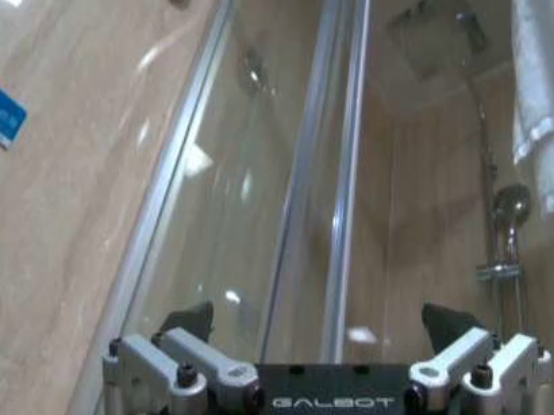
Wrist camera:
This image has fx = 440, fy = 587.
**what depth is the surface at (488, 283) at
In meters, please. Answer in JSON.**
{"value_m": 1.177}

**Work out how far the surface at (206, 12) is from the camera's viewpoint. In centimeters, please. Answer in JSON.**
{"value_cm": 106.7}

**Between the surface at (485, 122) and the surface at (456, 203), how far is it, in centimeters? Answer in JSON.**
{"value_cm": 22.6}

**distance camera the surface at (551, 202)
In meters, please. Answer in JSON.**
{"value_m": 0.479}

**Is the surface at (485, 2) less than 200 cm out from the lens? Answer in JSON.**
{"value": true}

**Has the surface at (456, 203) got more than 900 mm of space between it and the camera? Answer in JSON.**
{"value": true}

